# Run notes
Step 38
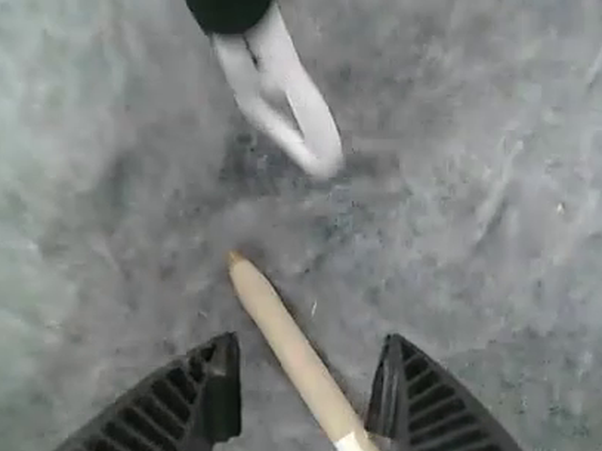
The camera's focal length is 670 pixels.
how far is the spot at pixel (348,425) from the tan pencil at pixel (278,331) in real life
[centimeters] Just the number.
3.5

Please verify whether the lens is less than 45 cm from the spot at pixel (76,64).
yes

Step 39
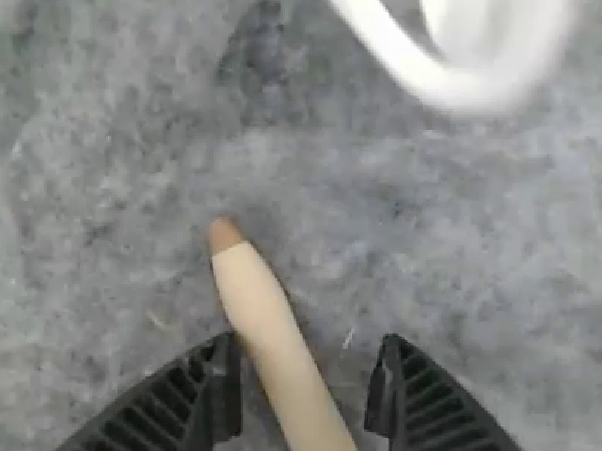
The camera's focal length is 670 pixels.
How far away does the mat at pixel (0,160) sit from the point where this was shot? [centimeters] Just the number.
12.4

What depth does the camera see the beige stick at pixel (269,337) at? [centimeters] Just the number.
12.0

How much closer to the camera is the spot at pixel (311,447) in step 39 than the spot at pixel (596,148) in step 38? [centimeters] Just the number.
9.5

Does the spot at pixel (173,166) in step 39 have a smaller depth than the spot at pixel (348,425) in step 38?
yes

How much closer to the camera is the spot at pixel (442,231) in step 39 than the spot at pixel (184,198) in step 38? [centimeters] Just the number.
9.8

